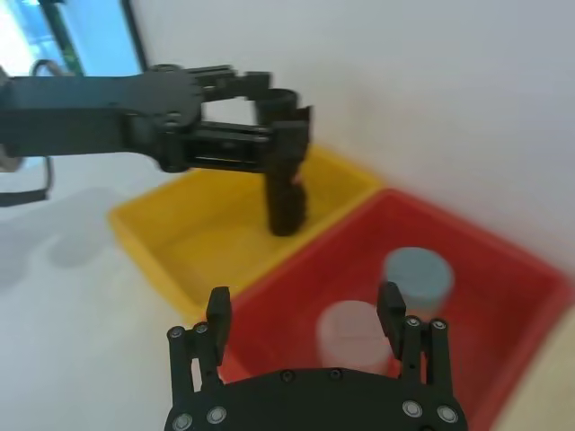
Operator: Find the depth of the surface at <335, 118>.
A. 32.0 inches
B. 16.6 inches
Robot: B
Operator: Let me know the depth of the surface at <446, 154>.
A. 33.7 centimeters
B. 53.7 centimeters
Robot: A
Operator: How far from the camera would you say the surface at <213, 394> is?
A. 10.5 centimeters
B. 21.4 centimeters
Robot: A
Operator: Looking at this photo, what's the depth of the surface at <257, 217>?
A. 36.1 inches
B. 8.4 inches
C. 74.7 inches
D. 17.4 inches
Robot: D
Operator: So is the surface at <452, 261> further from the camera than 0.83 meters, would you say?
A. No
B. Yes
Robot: A
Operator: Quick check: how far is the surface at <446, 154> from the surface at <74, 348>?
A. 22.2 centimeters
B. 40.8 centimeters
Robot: B
